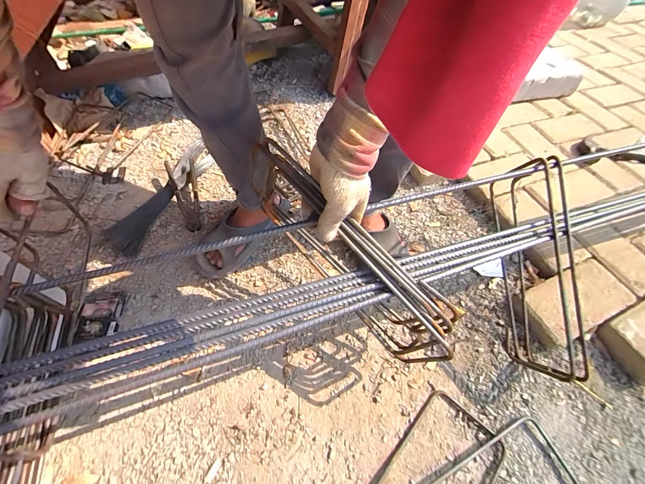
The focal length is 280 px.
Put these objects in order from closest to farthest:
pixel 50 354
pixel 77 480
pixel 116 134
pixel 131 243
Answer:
pixel 50 354, pixel 77 480, pixel 131 243, pixel 116 134

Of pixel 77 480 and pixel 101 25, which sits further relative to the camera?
pixel 101 25

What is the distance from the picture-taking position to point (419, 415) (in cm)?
44.5

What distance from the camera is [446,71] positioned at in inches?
5.22

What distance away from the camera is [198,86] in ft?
1.32

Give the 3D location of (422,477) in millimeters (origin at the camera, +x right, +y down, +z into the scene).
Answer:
(143, 335, 406)

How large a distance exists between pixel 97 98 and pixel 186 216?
1.694 ft

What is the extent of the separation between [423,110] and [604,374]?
0.57m

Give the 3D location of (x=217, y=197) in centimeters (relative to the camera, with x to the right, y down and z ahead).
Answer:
(-26.8, -11.4, 72.4)

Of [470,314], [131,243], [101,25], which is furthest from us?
[101,25]

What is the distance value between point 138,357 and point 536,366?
571mm

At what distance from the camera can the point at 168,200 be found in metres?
0.69

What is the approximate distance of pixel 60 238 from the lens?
63.1cm

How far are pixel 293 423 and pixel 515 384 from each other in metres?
0.37

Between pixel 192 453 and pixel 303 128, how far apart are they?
799mm

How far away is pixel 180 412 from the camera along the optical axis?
45.4 cm

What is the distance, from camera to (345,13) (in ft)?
2.53

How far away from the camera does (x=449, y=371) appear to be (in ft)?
1.60

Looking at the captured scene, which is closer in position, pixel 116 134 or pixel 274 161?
pixel 274 161

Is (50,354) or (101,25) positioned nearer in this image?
(50,354)

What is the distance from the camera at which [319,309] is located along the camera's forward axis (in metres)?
0.36

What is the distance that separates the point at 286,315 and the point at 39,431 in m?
0.34

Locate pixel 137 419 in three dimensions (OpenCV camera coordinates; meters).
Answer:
(-0.290, 0.278, 0.446)
